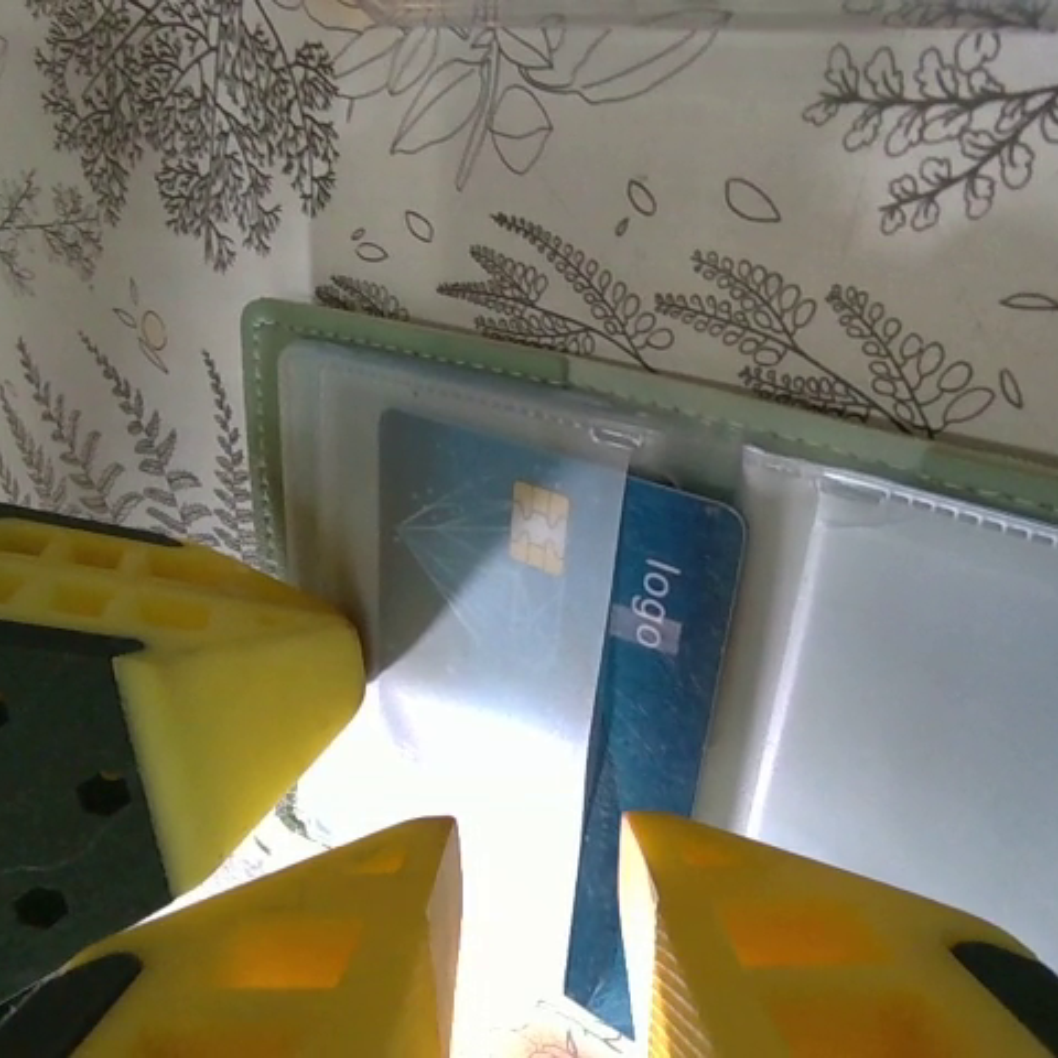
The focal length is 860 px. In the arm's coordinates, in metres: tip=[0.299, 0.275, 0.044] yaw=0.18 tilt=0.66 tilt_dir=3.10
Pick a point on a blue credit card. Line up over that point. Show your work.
Blue credit card: pixel (668, 662)
Where the gripper would land: (644, 763)
Offset right in the picture: about 0.003 m
Offset up in the picture: about 0.016 m
Picture right, in the arm's axes = (cos(yaw), sin(yaw)) = (cos(0.18), sin(0.18)) = (0.984, 0.179)
Picture up, in the arm's axes = (-sin(yaw), cos(yaw)) = (-0.179, 0.984)
Move = offset right * picture right + offset up * picture up = 0.003 * (0.984, 0.179) + 0.016 * (-0.179, 0.984) = (0.000, 0.016) m
Goal = tip + move = (0.299, 0.275) + (0.000, 0.016) = (0.299, 0.291) m
Length of the move = sqrt(0.000^2 + 0.016^2) = 0.016 m
Lined up to begin with (within 0.02 m)? 0.016 < 0.02, so yes
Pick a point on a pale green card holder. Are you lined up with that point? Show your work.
Pale green card holder: pixel (270, 422)
Where the gripper would land: (644, 763)
Offset right in the picture: about -0.068 m
Offset up in the picture: about 0.038 m
Picture right, in the arm's axes = (cos(yaw), sin(yaw)) = (cos(0.18), sin(0.18)) = (0.984, 0.179)
Picture up, in the arm's axes = (-sin(yaw), cos(yaw)) = (-0.179, 0.984)
Move = offset right * picture right + offset up * picture up = -0.068 * (0.984, 0.179) + 0.038 * (-0.179, 0.984) = (-0.074, 0.025) m
Goal = tip + move = (0.299, 0.275) + (-0.074, 0.025) = (0.225, 0.300) m
Length of the move = sqrt((-0.074)^2 + 0.025^2) = 0.078 m
Lined up (within 0.02 m)? 0.078 >= 0.02, so no
